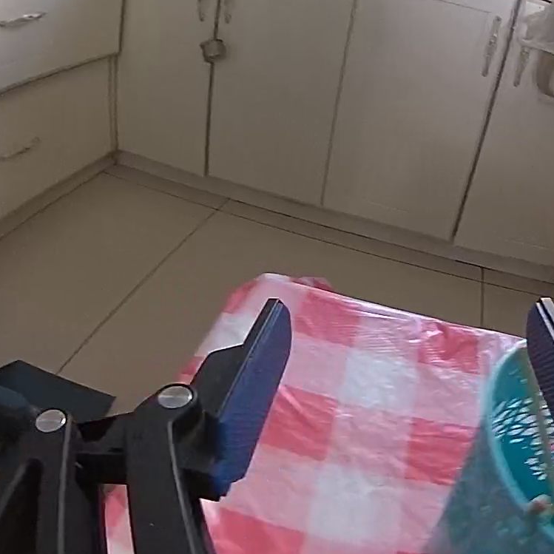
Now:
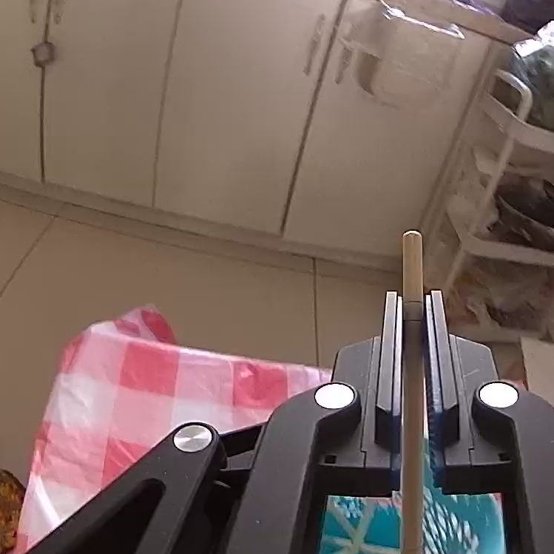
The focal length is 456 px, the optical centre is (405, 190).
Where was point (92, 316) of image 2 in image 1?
hidden
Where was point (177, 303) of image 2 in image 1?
hidden
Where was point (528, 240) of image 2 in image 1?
out of view
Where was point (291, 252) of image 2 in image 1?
[459, 260]
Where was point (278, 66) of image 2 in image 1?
[455, 67]
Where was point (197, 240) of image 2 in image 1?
[363, 242]
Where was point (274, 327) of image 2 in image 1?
hidden
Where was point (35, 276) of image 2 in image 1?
[190, 260]
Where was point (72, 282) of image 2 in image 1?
[230, 269]
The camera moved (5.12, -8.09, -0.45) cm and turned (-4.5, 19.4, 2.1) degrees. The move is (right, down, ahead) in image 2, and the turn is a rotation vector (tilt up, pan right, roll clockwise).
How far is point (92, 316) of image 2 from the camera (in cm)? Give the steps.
Match in image 1: hidden, so can't triangulate
Depth ≈ 81.6 cm
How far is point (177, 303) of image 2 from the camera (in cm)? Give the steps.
Match in image 1: hidden, so can't triangulate
Depth ≈ 96.2 cm
